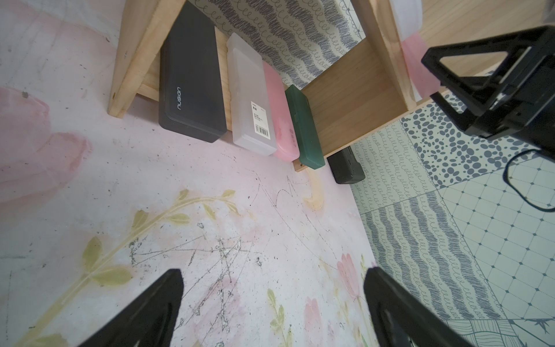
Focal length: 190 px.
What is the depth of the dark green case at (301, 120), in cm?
44.6
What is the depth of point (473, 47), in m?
0.177
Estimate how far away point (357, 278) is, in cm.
53.7
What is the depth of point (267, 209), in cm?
37.4
